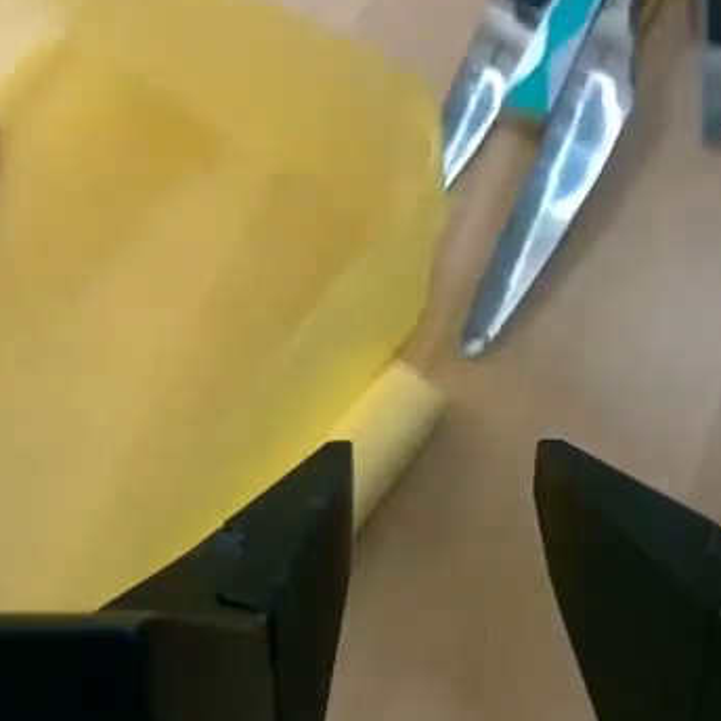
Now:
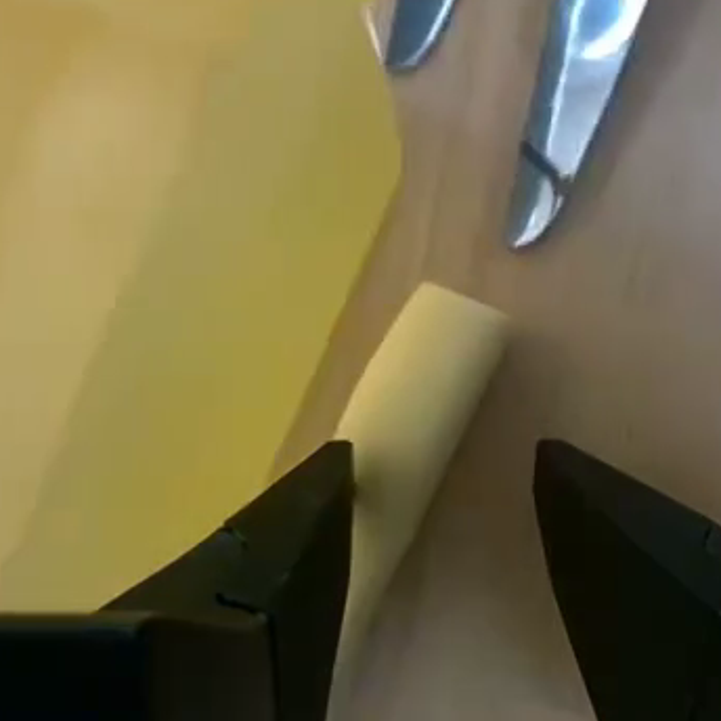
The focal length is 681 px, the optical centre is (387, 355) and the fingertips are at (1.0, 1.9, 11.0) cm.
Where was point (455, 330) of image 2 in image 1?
[409, 397]
